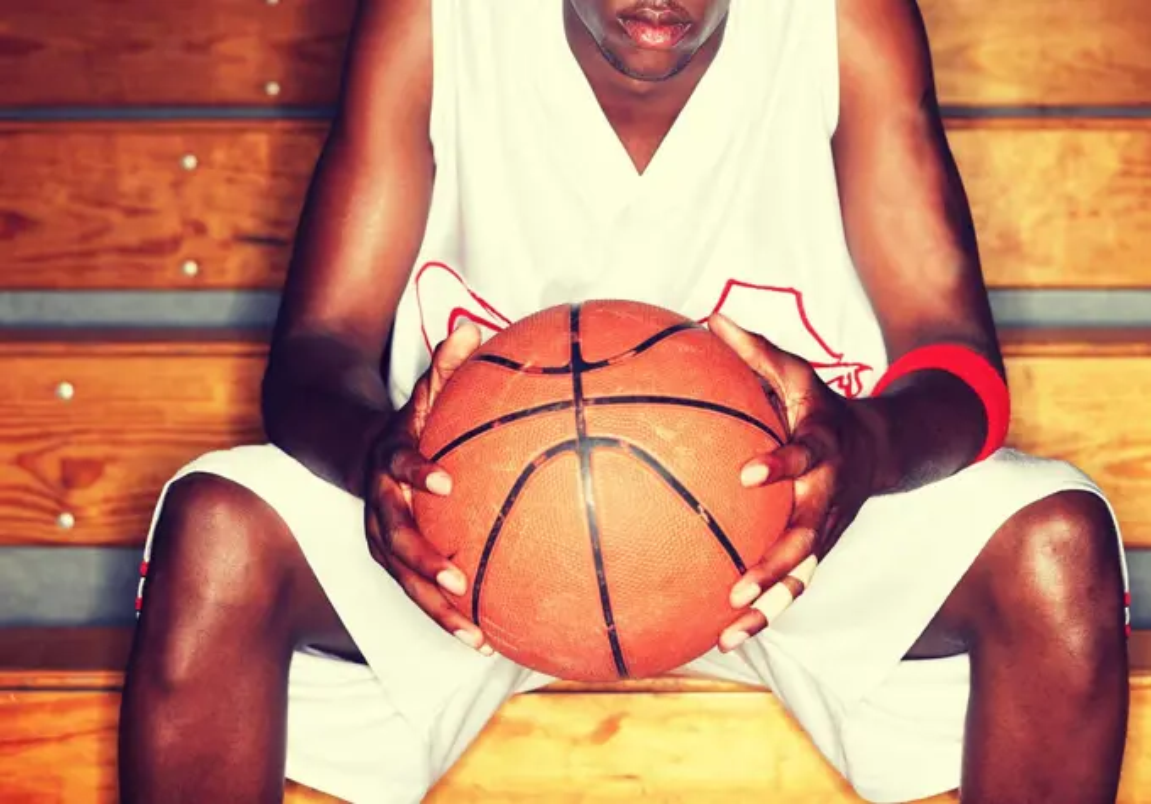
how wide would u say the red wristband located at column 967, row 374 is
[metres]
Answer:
0.08 m
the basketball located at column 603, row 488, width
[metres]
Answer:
0.24 m
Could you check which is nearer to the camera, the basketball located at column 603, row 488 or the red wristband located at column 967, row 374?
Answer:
the basketball
